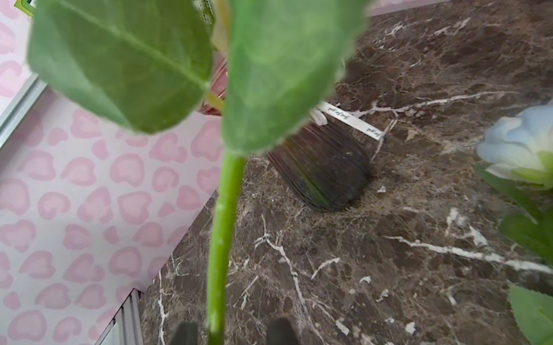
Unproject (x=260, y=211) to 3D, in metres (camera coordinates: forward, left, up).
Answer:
(0.571, 0.031, -0.059)

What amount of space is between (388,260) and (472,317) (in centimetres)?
8.7

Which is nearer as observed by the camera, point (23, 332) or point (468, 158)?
point (468, 158)

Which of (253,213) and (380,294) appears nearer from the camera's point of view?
(380,294)

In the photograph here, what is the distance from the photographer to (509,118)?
1.006ft

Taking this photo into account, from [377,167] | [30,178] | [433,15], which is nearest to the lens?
[377,167]

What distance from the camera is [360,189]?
436 millimetres

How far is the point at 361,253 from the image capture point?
40.2cm

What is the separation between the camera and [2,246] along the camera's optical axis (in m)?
0.594

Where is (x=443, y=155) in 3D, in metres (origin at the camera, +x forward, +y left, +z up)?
(0.398, -0.175, 0.019)

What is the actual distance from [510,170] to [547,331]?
0.109 meters

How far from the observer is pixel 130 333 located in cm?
65.0

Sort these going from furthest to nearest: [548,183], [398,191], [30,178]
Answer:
[30,178] → [398,191] → [548,183]

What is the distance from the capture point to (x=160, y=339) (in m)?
0.574

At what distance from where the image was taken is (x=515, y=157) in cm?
29.9

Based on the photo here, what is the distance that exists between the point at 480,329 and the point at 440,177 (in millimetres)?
142

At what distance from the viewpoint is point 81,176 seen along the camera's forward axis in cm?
63.4

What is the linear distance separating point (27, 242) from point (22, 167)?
0.478ft

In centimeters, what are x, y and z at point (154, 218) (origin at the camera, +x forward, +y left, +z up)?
(73.0, 27.5, -9.5)

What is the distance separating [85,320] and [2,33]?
0.570 metres

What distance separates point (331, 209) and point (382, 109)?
0.521ft

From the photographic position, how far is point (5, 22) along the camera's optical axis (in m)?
0.511

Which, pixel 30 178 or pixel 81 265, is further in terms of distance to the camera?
pixel 81 265
